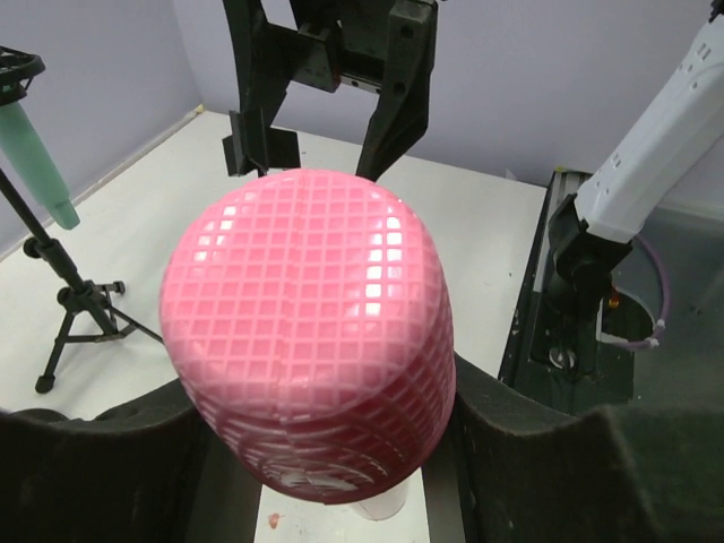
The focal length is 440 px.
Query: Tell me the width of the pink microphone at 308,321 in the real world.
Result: 4.0 cm
